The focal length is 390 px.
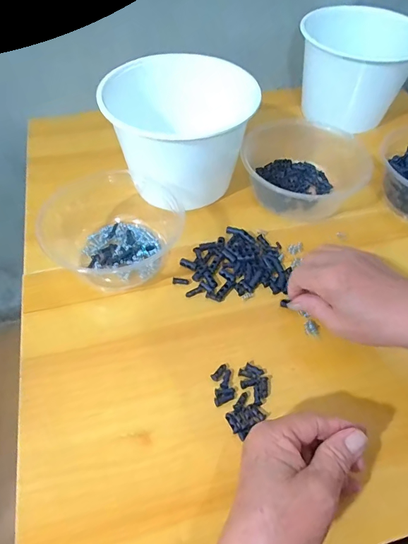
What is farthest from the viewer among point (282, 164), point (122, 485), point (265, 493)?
point (282, 164)

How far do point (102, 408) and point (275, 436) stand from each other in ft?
0.478

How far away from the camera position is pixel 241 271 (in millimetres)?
395

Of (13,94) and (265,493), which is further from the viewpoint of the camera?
(13,94)

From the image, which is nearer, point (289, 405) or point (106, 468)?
point (106, 468)

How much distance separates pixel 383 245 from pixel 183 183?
226mm

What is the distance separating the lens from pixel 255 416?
31.1cm

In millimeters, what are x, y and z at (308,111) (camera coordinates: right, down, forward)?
(150, -231, 567)

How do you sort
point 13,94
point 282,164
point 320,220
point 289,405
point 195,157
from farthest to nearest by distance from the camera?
1. point 13,94
2. point 282,164
3. point 320,220
4. point 195,157
5. point 289,405

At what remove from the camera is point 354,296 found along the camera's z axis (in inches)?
11.95

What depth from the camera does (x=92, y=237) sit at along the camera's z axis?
417mm

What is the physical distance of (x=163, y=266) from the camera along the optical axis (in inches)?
15.62

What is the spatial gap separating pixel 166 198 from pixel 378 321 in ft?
0.795

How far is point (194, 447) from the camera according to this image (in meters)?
0.300

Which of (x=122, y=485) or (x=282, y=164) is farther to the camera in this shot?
(x=282, y=164)

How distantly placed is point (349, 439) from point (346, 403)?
0.074 metres

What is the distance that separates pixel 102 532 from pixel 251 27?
1.924 feet

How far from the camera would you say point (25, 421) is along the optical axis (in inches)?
12.00

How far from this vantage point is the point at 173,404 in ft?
1.048

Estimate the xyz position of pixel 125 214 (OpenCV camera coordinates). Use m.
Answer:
(-0.087, -0.063, 0.434)

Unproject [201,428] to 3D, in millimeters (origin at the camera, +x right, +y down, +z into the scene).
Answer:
(-2, 122, 307)

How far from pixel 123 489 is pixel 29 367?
129 millimetres

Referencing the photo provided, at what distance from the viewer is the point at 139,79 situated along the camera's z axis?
42.2 centimetres
